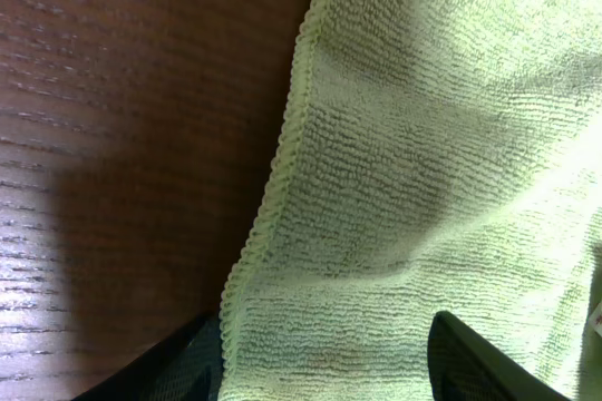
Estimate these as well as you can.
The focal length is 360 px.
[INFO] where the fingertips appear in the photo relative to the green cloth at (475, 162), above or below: below
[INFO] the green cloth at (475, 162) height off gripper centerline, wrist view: up by 3 centimetres
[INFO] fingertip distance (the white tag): 16 centimetres
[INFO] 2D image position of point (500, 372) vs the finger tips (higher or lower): lower
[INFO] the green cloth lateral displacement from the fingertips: right by 5 centimetres
